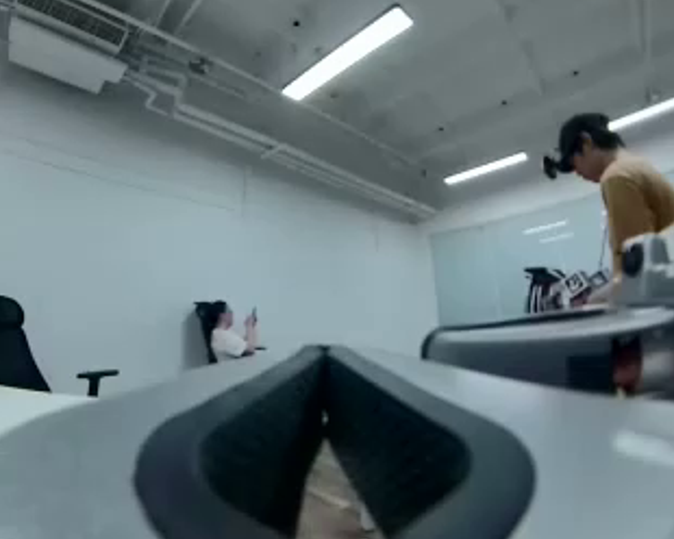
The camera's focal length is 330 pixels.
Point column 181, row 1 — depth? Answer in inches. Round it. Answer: I'd estimate 73 in.
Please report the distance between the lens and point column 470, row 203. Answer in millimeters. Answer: It's 5160 mm away.
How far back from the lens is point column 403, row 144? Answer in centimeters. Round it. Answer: I'd estimate 470 cm.
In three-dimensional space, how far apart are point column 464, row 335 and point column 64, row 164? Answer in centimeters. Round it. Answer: Approximately 298 cm.
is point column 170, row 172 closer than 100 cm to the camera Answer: No.
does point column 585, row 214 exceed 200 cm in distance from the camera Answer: Yes.
